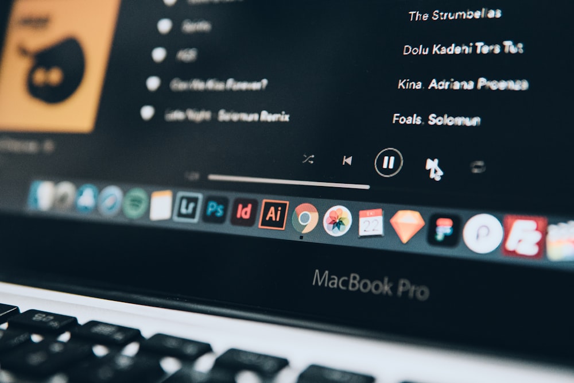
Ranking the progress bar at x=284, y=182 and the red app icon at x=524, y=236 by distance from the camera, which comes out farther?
the progress bar
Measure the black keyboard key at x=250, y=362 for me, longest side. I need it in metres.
approximately 0.015 metres
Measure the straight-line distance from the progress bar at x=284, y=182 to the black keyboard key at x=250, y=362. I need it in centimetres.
approximately 6.1 centimetres
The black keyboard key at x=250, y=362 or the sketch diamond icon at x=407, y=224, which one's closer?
the black keyboard key
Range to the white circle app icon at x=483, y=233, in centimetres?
approximately 16.3 centimetres
